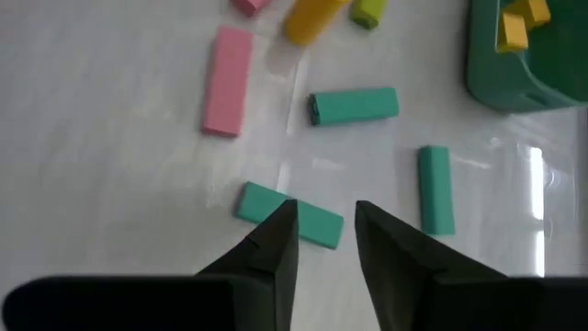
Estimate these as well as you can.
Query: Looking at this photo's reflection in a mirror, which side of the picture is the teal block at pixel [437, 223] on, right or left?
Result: Left
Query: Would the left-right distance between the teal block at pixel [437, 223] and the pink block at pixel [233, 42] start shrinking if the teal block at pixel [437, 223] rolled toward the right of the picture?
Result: No
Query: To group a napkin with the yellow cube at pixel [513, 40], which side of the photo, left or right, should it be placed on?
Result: Right
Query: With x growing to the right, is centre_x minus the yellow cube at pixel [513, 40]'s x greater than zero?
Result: No
